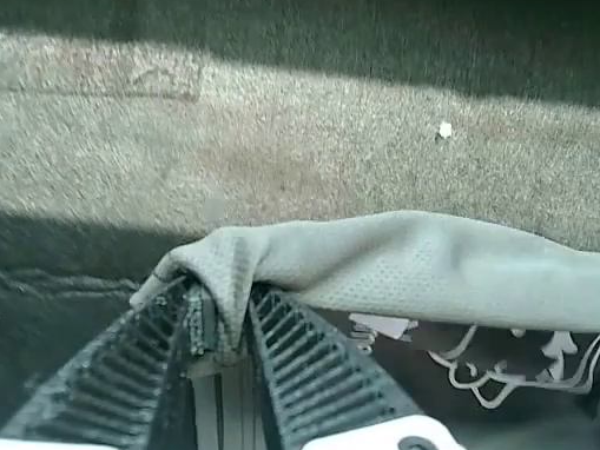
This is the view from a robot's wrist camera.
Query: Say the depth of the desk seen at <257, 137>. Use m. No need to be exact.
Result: 0.28 m
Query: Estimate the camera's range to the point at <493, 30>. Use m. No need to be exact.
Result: 0.28 m
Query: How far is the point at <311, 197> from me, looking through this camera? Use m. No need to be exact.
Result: 0.28 m
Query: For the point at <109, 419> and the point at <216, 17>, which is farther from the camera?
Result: The point at <216, 17>
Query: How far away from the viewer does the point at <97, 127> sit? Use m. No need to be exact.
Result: 0.27 m
